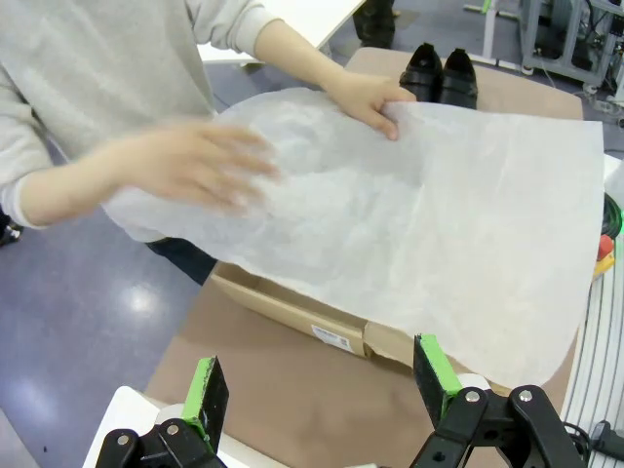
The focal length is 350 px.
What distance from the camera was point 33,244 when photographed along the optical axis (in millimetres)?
2169

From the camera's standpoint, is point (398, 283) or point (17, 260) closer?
point (398, 283)

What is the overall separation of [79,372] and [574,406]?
2.146 m

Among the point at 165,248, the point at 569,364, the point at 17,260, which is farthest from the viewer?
the point at 17,260

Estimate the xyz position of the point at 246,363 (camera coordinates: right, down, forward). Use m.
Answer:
(-0.100, 0.186, 0.505)

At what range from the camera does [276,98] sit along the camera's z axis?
555mm

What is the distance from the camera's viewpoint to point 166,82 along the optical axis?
0.512 meters

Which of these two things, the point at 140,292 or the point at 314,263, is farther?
the point at 140,292

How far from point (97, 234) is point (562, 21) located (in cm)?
346.2

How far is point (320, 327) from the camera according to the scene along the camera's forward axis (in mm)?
405

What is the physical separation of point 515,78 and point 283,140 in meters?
0.619

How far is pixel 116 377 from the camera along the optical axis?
1537mm

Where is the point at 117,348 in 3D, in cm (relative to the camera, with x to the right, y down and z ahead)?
(-103.2, 57.7, 161.9)

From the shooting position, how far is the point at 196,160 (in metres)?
0.325

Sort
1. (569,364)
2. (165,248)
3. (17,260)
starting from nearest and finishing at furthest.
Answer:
1. (569,364)
2. (165,248)
3. (17,260)

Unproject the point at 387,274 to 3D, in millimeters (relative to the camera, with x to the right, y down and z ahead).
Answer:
(93, 43, 429)

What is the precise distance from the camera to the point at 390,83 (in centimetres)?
46.5

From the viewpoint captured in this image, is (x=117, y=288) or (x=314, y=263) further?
(x=117, y=288)

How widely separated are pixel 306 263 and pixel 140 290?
163.7cm

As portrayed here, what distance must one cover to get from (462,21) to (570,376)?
112.74 inches

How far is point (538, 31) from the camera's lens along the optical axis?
1.742 metres

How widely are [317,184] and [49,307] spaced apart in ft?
7.394

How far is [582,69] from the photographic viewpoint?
5.393 feet
